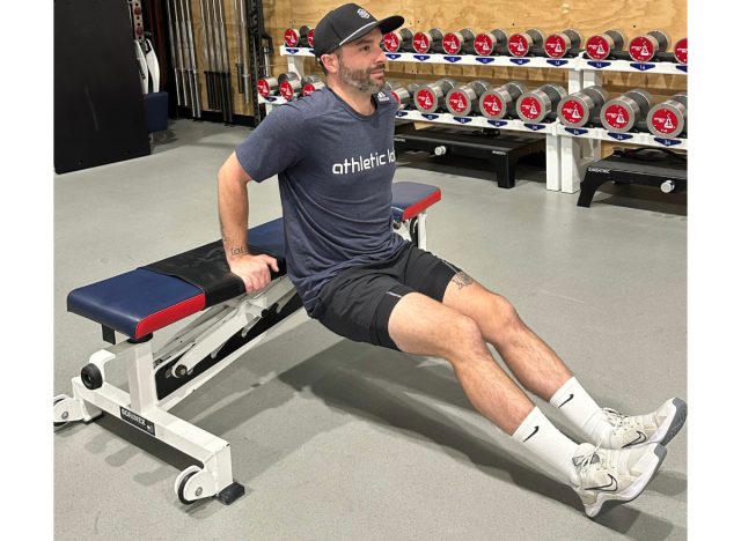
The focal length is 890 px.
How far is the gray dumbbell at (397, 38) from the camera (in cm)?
552.7
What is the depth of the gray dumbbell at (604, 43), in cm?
462.1
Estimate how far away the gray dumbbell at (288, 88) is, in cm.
609.8
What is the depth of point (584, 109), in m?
4.695
